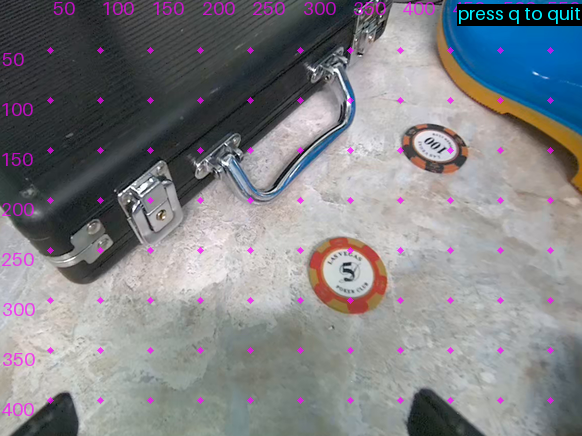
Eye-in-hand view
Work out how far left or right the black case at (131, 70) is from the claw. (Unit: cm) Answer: left by 6.0 cm
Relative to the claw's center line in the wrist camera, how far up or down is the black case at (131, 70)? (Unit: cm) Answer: up by 6.7 cm
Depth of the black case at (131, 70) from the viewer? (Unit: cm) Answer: 18.4 cm
